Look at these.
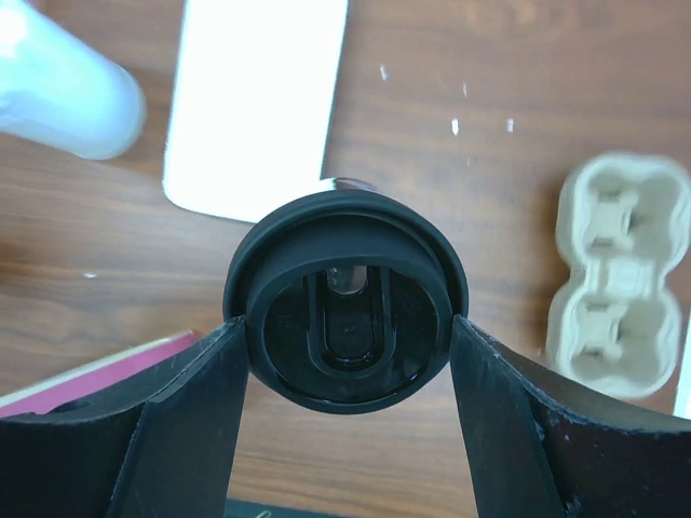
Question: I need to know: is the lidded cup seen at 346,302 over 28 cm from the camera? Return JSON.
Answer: {"estimate": false}

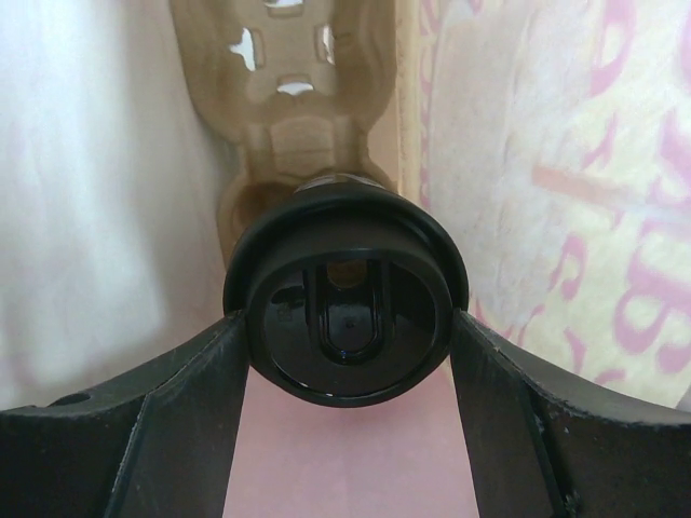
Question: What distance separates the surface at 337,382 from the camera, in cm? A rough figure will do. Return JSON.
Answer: {"estimate_cm": 15}

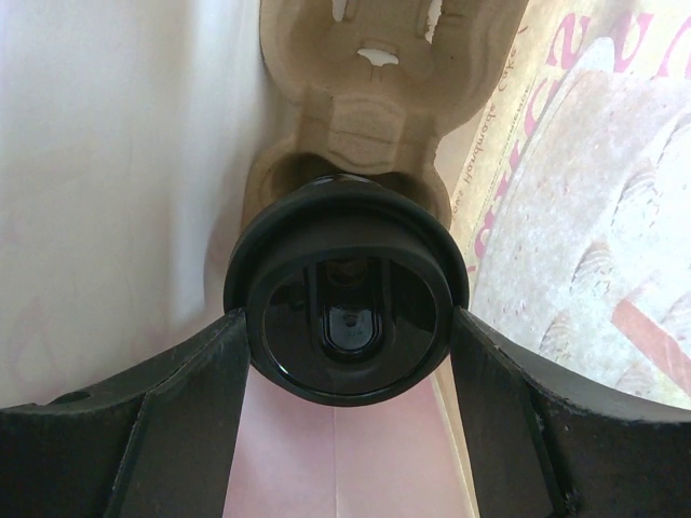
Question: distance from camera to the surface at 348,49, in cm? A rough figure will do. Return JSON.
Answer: {"estimate_cm": 16}

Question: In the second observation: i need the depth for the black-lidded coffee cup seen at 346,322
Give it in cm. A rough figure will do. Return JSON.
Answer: {"estimate_cm": 15}

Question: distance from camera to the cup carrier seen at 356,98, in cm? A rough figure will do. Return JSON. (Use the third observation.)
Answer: {"estimate_cm": 16}

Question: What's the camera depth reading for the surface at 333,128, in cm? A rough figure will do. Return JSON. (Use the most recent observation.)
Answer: {"estimate_cm": 16}

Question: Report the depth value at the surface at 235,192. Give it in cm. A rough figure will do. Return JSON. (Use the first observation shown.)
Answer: {"estimate_cm": 42}

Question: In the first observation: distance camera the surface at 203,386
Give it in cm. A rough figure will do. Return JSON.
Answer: {"estimate_cm": 9}

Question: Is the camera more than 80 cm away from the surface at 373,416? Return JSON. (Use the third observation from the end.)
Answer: {"estimate": false}

